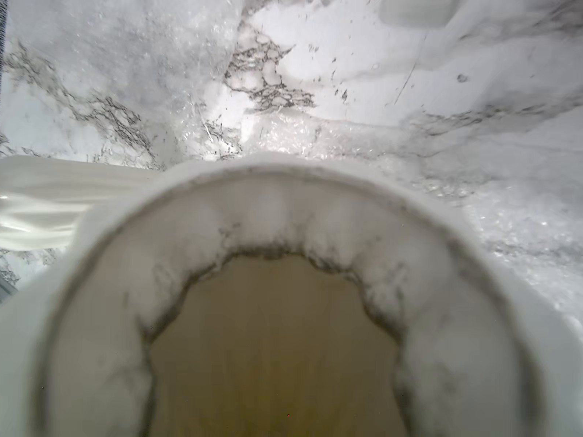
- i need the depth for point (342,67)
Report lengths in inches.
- 8.8 inches
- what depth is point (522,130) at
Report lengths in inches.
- 7.5 inches
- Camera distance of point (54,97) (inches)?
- 13.5 inches
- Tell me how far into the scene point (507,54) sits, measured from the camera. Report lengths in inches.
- 7.5 inches
